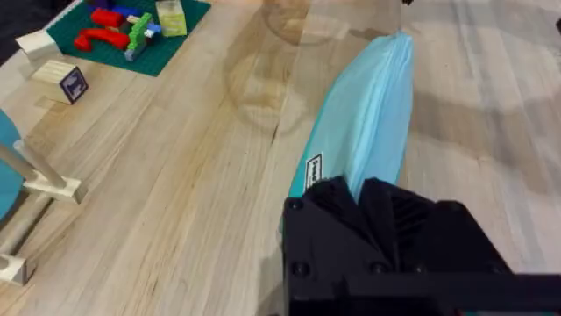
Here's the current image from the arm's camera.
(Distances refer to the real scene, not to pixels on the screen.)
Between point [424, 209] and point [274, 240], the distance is 149 millimetres.
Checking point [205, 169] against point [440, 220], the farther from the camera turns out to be point [205, 169].
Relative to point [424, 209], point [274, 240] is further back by 127 millimetres.
